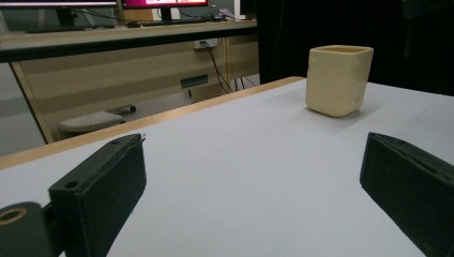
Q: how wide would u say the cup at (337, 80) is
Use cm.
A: about 9.8 centimetres
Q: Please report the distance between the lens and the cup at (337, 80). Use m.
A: about 0.370 metres
